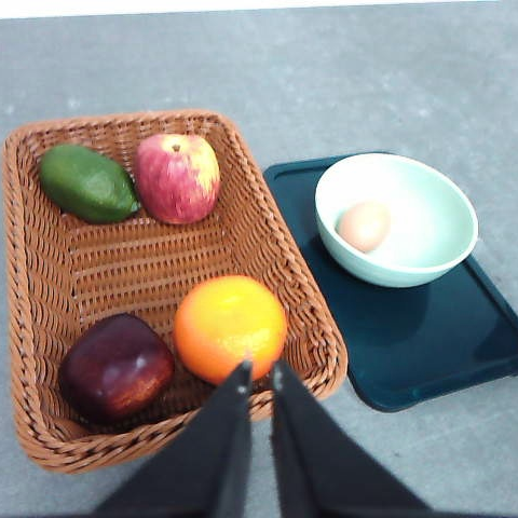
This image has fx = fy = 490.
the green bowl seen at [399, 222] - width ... 13.8cm
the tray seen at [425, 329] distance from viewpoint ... 41.0cm
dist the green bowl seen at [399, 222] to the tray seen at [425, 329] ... 10.9cm
